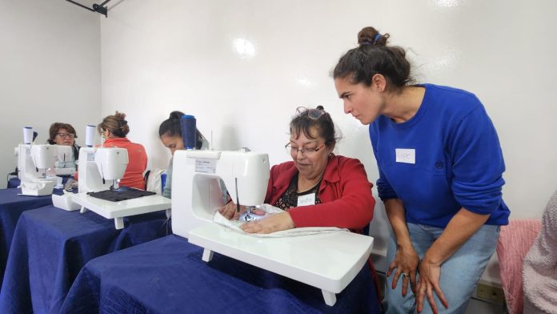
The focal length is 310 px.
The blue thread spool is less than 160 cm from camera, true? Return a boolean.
true
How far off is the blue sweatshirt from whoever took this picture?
Somewhere near 88.8 cm.
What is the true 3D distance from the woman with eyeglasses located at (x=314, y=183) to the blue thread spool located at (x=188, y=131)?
Somewhere around 52.8 cm.
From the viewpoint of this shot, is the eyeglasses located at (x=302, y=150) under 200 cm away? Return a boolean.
true
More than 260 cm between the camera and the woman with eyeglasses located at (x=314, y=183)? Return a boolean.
false
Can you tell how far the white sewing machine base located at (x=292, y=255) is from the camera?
Roughly 72.3 cm.
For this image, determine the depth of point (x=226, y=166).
I'd say 92.2 cm.
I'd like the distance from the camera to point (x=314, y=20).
Somewhere near 153.7 cm.
